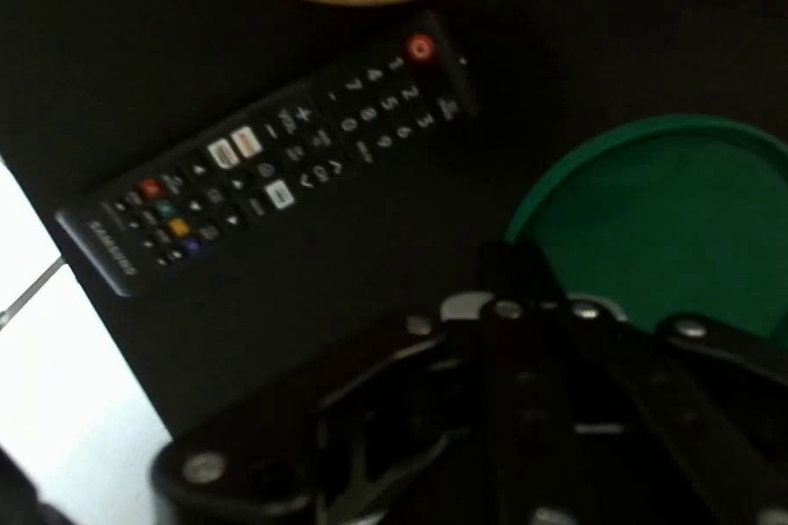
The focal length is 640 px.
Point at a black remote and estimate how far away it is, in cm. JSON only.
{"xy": [155, 223], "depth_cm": 25.3}
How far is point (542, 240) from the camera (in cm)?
19.0
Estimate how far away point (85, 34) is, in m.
0.241
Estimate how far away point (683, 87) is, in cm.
26.0
